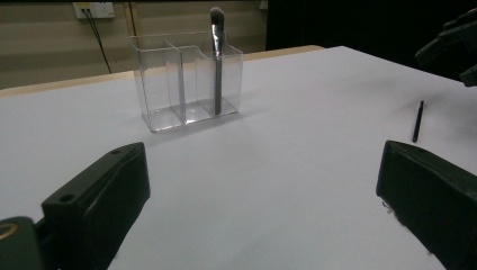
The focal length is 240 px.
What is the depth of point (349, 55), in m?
0.630
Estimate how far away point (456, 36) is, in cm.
35.4
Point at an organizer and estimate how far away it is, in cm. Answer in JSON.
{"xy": [176, 60], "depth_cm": 26.4}
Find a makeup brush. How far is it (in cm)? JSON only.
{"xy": [216, 11], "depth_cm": 32.4}
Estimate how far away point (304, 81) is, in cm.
47.0
